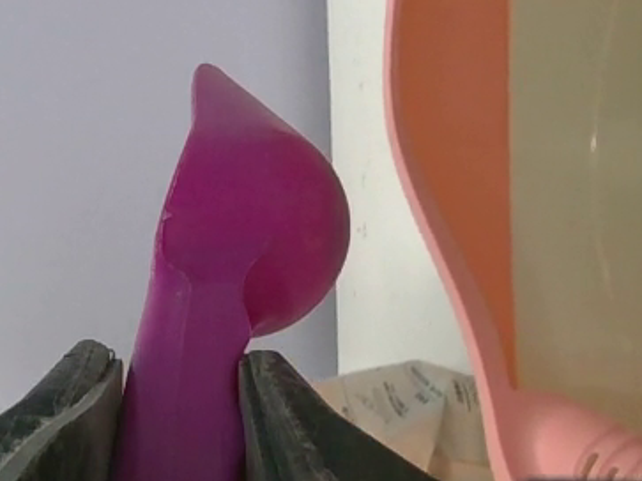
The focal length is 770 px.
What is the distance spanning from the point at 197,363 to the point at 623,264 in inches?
11.19

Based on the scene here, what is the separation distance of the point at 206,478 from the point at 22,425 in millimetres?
39

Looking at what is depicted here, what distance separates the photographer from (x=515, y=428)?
0.341 metres

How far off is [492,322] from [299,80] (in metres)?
0.710

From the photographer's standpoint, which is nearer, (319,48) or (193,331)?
(193,331)

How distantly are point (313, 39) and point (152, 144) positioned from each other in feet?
0.823

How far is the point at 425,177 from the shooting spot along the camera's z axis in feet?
1.115

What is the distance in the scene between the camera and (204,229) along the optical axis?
17.4cm

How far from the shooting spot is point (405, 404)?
48.0 cm

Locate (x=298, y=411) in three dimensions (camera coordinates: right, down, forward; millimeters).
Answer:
(-3, 23, 103)

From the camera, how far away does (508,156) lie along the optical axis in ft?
1.207

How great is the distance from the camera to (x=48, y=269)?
923mm

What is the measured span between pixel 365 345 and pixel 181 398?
2.394ft

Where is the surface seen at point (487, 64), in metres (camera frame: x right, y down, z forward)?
(0.072, -0.079, 0.361)

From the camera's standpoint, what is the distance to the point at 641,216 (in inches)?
14.88

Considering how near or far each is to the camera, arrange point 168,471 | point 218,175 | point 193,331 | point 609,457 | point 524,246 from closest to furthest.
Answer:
1. point 168,471
2. point 193,331
3. point 218,175
4. point 609,457
5. point 524,246

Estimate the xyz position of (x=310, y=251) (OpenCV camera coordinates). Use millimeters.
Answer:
(-3, 3, 184)

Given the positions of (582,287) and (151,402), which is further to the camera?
(582,287)

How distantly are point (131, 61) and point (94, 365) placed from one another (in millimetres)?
891

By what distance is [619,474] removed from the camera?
297mm

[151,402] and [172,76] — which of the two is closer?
[151,402]

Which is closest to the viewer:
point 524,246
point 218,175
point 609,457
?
point 218,175

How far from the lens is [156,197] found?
0.958 m
